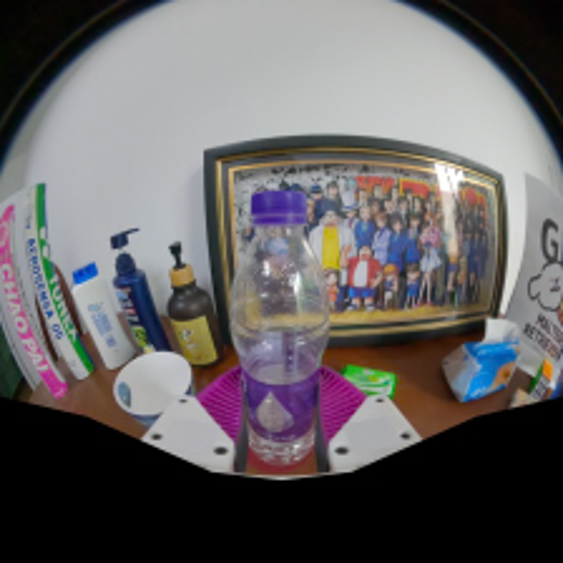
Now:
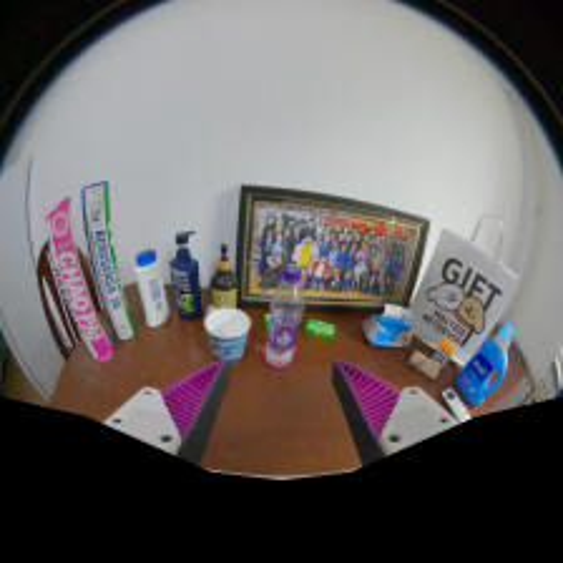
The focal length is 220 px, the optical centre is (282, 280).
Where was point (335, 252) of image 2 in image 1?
[384, 237]
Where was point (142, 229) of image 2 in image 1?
hidden
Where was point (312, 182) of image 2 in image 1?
[322, 132]
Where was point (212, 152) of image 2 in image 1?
[176, 128]
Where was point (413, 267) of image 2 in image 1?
[500, 251]
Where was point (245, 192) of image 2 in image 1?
[210, 158]
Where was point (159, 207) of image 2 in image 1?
[127, 213]
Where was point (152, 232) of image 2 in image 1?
hidden
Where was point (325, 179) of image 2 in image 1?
[341, 126]
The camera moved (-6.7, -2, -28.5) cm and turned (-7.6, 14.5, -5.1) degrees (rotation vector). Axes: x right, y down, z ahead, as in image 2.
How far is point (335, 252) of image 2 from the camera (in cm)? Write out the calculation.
Same point in image 1: (384, 237)
Lens distortion: too large to triangulate
Estimated depth ≈ 61.8 cm
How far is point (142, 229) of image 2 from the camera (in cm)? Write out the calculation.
Same point in image 1: hidden, so can't triangulate
Estimated depth ≈ 58.5 cm
